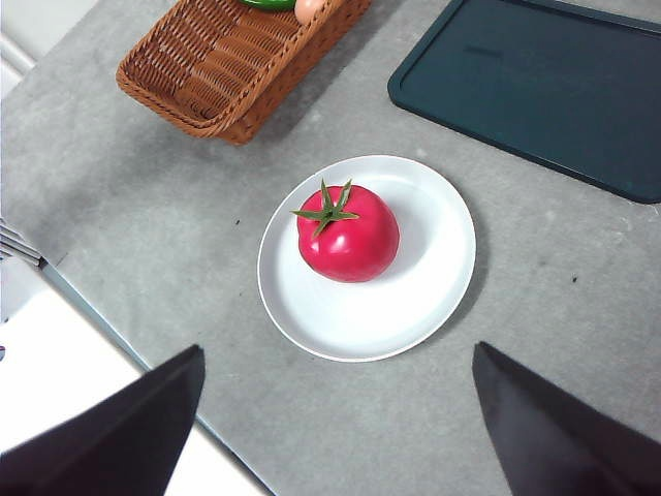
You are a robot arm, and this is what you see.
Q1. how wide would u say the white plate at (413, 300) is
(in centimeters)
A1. My estimate is 18.6 cm.

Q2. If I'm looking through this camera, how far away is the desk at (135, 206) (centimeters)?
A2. Roughly 51.3 cm from the viewpoint.

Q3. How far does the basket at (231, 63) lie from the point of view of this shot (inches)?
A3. I'd say 21.8 in.

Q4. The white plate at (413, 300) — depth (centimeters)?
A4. I'd say 37.0 cm.

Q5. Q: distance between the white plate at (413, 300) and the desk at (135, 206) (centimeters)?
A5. My estimate is 32.8 cm.

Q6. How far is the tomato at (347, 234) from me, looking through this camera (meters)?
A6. It's roughly 0.342 m from the lens.

